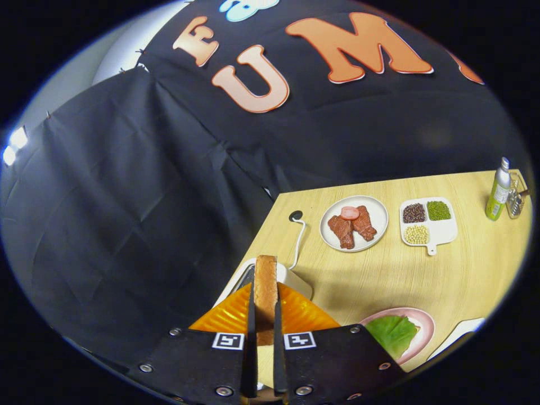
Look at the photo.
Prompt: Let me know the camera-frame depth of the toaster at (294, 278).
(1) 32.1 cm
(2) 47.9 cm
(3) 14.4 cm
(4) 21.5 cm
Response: (1)

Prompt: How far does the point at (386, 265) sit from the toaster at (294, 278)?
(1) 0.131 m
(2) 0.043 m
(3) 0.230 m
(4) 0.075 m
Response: (3)

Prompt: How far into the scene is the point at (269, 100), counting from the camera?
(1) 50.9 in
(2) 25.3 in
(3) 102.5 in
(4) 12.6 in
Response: (2)

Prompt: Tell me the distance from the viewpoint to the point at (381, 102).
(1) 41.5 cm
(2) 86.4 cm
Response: (1)

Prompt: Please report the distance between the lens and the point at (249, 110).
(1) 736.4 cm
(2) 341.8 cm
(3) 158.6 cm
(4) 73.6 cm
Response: (4)

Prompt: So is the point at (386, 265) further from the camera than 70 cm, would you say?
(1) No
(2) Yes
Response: (1)

